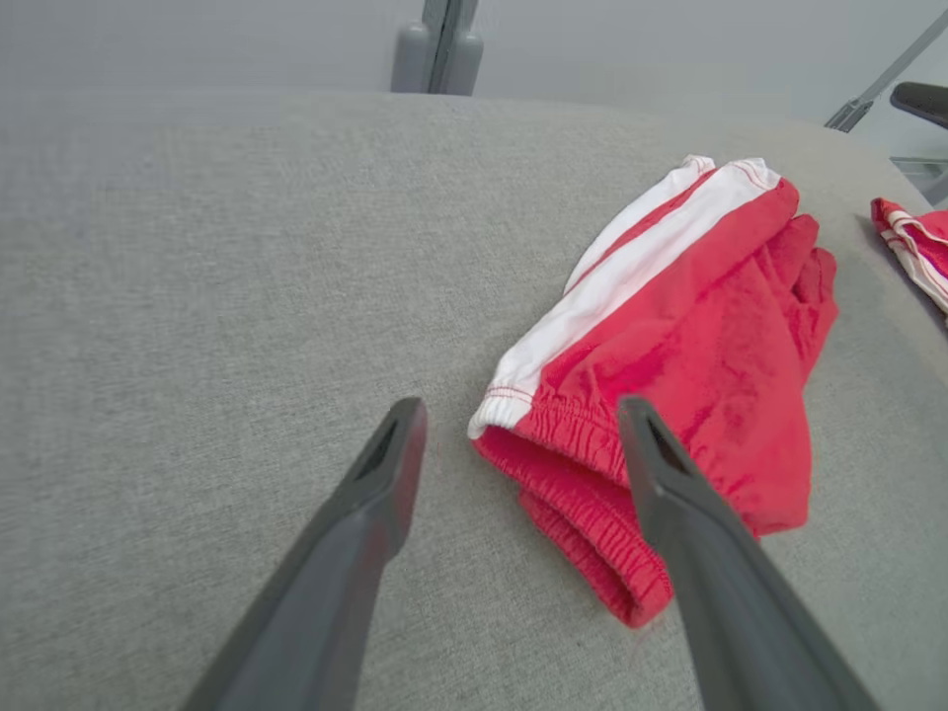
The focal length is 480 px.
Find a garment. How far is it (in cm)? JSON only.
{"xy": [691, 337], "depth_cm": 24.0}
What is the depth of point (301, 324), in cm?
20.6
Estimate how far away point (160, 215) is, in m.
0.209
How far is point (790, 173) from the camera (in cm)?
45.3
